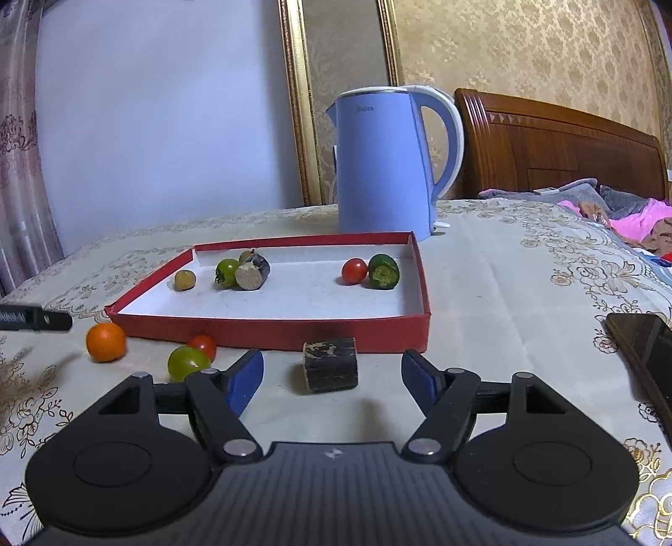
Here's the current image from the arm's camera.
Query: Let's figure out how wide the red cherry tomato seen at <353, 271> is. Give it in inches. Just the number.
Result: 1.1
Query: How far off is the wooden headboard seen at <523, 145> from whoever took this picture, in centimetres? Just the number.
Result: 102.1
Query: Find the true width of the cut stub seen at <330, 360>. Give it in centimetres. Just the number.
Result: 3.2
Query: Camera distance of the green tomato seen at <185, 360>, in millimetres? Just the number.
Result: 203
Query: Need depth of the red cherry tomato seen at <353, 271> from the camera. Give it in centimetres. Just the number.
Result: 32.8
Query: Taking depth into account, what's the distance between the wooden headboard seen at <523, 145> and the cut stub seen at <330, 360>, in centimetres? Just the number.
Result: 128.9
